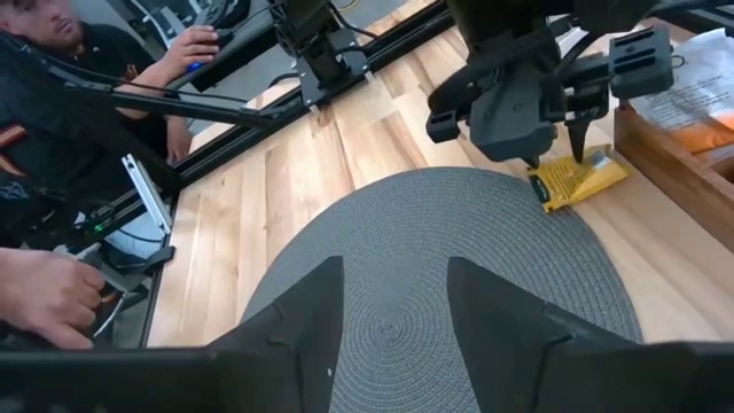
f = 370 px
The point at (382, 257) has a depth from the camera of 38.5 cm.
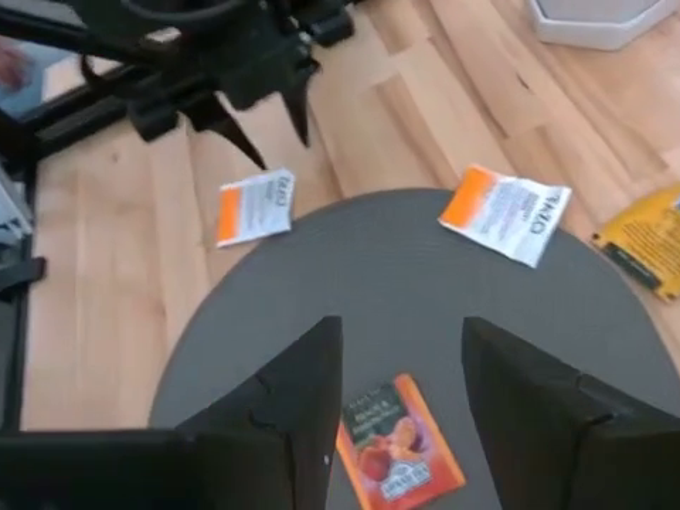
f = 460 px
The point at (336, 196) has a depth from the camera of 40.6 cm.
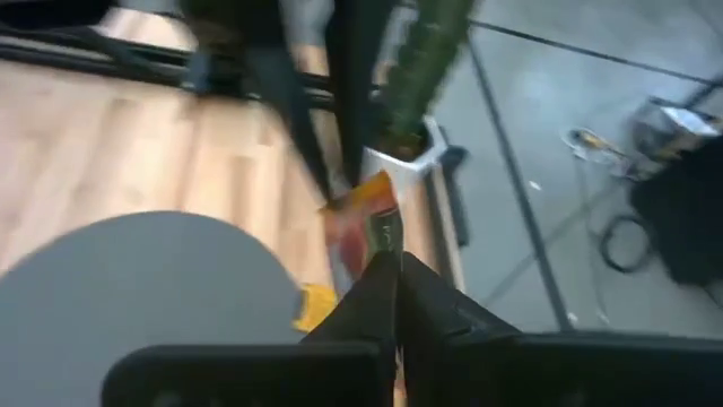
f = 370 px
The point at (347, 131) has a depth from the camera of 12.4 cm.
